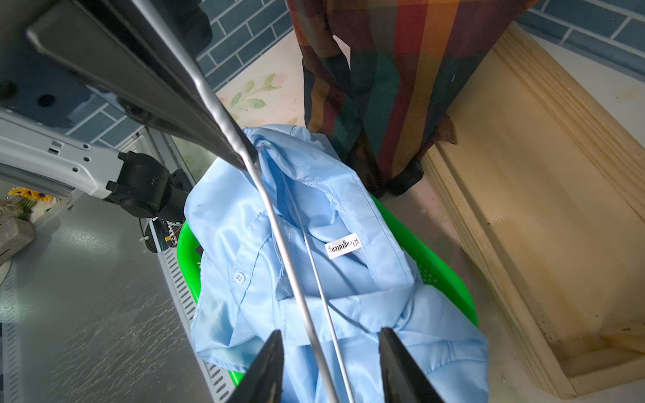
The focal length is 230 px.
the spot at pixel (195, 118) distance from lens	4.1 in.
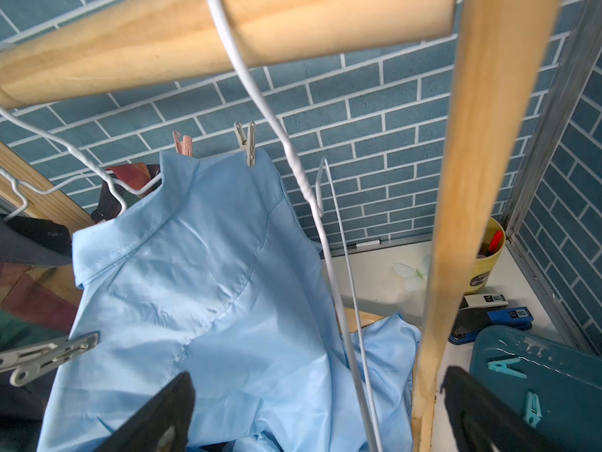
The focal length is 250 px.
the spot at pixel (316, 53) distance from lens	3.2 in.
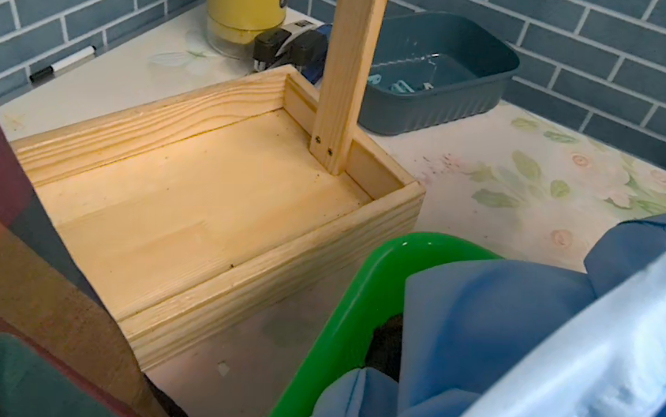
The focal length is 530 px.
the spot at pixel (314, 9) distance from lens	35.2 in.
